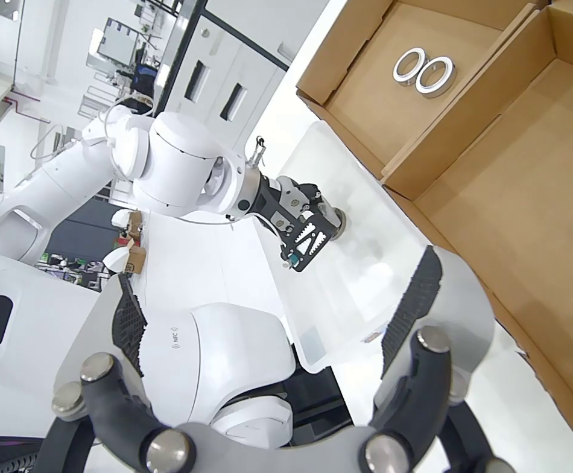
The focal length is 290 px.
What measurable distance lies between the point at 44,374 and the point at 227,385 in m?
0.24

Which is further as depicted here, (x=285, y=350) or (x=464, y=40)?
(x=285, y=350)

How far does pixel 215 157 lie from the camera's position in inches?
12.91

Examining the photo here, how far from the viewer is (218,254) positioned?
2619mm

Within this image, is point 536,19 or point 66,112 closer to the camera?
point 536,19

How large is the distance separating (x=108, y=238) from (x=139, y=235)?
595 mm

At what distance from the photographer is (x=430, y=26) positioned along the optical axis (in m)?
0.43

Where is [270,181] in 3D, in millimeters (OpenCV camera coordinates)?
(-25, -72, 389)

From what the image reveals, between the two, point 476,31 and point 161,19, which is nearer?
point 476,31

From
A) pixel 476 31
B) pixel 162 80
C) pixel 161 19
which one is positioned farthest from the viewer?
pixel 161 19

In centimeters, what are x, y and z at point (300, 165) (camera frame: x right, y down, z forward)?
(1.8, -11.5, 47.5)

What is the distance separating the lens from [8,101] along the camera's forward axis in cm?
566.4

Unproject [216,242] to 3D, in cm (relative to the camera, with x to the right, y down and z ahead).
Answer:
(-68.4, 6.0, 272.1)

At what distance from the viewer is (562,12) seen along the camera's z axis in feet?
0.77

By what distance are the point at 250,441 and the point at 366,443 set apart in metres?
0.46

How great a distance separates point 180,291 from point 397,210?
324.8cm

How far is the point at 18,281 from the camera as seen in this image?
0.36m

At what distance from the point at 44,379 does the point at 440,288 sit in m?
0.43

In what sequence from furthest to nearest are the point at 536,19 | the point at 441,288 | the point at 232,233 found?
the point at 232,233 → the point at 536,19 → the point at 441,288

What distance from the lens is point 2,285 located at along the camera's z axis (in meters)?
0.34

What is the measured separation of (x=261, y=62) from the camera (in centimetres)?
92.7

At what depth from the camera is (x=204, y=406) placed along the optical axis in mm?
423

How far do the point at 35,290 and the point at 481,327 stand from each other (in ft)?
1.61
